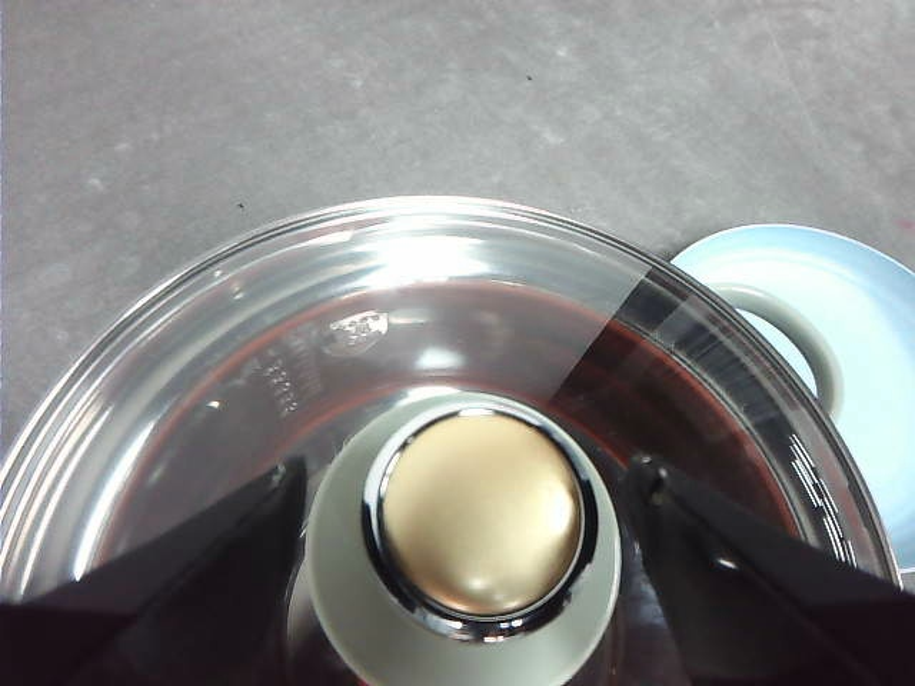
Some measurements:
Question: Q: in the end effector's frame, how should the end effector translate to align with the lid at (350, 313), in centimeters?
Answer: left 4.2, then up 0.1

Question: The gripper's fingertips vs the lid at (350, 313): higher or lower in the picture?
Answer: lower

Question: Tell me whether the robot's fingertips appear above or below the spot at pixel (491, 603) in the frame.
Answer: above

